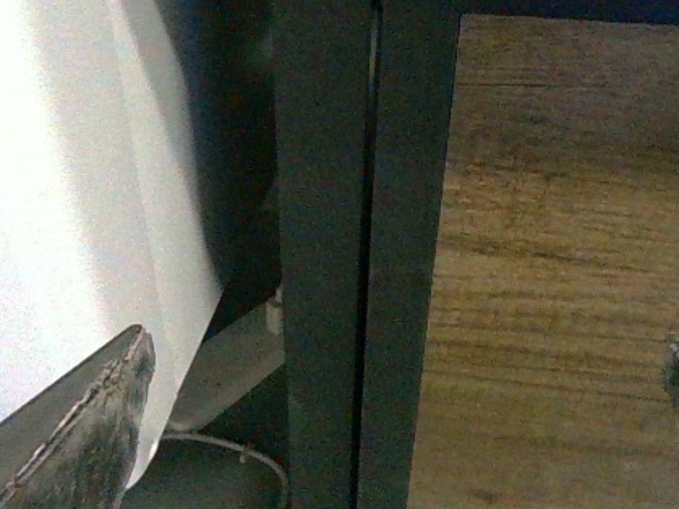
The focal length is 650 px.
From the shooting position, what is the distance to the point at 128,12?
0.231 meters

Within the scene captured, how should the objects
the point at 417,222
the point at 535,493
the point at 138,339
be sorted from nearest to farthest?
the point at 138,339
the point at 417,222
the point at 535,493

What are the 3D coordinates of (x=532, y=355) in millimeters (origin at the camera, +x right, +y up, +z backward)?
(89, -47, -300)

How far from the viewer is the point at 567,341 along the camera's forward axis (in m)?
0.292

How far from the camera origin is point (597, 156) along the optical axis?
9.43 inches

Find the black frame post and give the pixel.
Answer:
(321, 229)

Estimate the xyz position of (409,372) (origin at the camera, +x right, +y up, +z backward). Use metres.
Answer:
(0.032, -0.054, -0.300)

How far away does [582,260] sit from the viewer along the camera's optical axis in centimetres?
26.7

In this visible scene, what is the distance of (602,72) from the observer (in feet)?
0.727

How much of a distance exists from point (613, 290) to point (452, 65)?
0.127 m

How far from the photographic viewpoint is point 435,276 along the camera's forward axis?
0.914 feet

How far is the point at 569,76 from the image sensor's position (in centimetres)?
22.4

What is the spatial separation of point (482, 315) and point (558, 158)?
0.082 meters

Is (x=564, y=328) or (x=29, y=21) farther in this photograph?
(x=564, y=328)

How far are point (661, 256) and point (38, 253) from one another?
23.3 cm

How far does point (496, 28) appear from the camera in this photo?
8.55 inches

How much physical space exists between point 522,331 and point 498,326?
1.1 cm

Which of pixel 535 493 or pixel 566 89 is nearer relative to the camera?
pixel 566 89
